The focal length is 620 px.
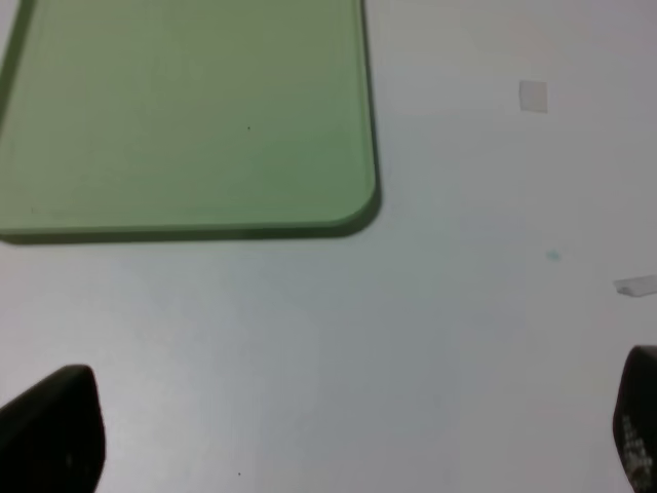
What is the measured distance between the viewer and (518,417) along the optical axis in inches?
13.75

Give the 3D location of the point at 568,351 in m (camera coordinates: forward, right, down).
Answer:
(0.369, 0.141, 0.064)

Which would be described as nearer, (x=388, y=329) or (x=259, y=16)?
(x=388, y=329)

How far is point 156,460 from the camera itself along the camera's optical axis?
33.3cm

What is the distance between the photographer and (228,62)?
1.531 feet

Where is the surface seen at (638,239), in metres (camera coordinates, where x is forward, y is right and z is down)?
(0.406, 0.200, -0.002)

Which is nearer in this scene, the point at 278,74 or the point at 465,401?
the point at 465,401

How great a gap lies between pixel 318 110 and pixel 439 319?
17.4 cm

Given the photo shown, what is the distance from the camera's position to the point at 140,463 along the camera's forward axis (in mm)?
332

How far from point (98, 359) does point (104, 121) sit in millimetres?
172

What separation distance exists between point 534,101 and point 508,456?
256mm

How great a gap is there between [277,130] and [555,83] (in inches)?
8.34

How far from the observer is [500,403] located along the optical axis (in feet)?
1.157

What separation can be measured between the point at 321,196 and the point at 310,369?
11.6 centimetres

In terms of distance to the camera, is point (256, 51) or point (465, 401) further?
point (256, 51)

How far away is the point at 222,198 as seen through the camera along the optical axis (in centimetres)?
40.9

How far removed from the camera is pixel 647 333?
0.376 m

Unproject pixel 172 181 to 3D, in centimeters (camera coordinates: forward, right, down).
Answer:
(41.5, -10.2, -4.1)

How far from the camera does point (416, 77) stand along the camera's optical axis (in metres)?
0.470

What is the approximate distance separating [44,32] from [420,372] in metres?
0.373

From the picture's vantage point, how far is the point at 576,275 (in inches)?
15.45
